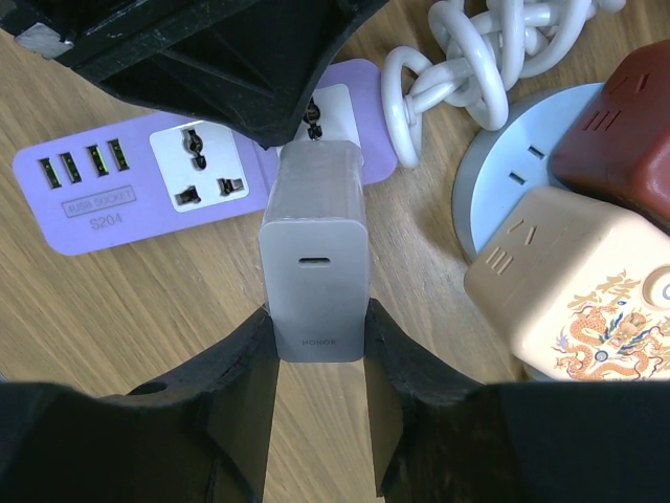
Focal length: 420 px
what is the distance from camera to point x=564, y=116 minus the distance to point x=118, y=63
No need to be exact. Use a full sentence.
The additional distance from the camera to point x=564, y=116, beyond point x=118, y=63, is 73 millimetres.

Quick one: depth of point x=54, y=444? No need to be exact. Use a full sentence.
From the viewpoint of this photo, point x=54, y=444 is 38 millimetres away.

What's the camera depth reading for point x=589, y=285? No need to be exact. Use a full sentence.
The depth of point x=589, y=285 is 125 millimetres.

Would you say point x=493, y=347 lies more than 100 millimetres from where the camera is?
Yep.

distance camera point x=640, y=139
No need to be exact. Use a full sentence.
The distance from the camera to point x=640, y=139 is 120 millimetres.

